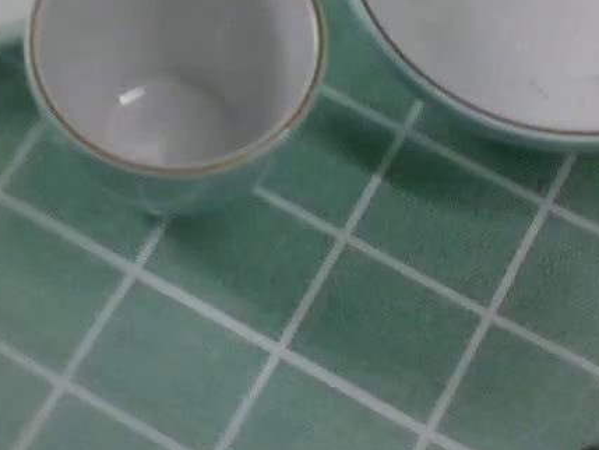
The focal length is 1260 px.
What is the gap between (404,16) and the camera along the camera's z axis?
39.4 cm

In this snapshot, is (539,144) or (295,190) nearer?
(539,144)

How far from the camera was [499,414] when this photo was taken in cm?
36.5

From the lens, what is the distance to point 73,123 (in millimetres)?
331

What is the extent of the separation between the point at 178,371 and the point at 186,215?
4.7 centimetres

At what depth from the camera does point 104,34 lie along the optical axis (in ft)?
1.124

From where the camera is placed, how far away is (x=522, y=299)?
0.377 meters

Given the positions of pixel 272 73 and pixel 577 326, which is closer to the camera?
pixel 272 73

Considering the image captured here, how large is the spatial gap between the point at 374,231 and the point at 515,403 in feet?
0.211

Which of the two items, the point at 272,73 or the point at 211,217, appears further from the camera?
the point at 211,217

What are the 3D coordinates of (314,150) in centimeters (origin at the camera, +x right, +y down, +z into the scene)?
(0.5, -2.3, 38.4)

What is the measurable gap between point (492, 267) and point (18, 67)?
15.6cm

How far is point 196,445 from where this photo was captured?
353 millimetres

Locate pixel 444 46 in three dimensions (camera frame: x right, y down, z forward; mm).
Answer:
(45, -56, 397)

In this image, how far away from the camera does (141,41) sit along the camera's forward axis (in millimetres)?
359

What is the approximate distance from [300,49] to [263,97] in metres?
0.040

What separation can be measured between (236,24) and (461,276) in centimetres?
10.0

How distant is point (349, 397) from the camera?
363 millimetres

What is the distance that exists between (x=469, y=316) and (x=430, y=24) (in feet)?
0.307

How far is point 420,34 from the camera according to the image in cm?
39.7

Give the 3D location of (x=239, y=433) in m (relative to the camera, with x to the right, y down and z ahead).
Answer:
(-0.017, 0.059, 0.356)
